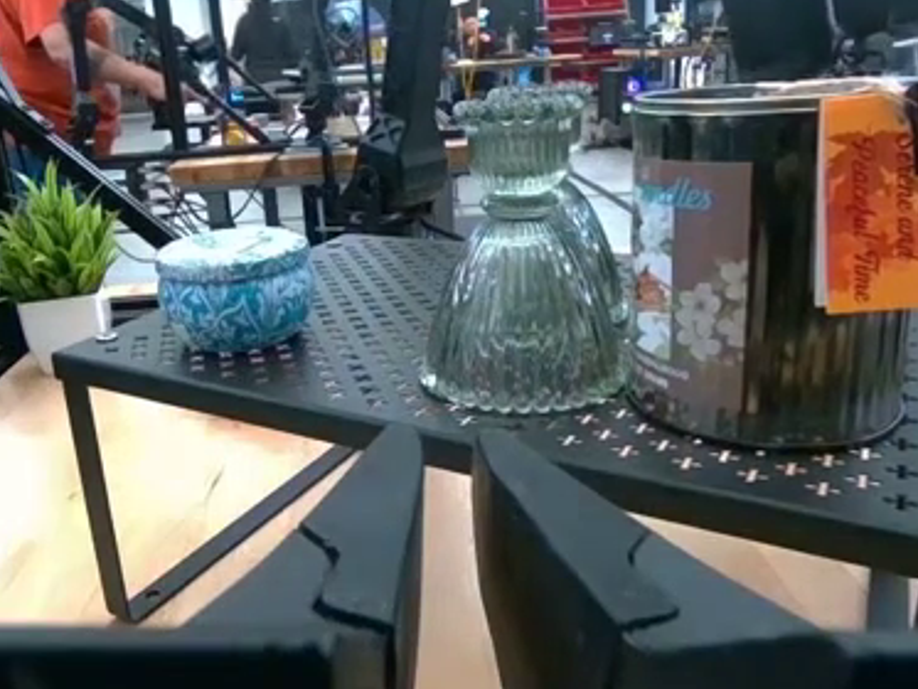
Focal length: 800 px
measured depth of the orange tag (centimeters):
18.1
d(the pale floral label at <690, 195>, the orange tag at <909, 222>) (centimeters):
4.8
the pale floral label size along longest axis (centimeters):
6.7
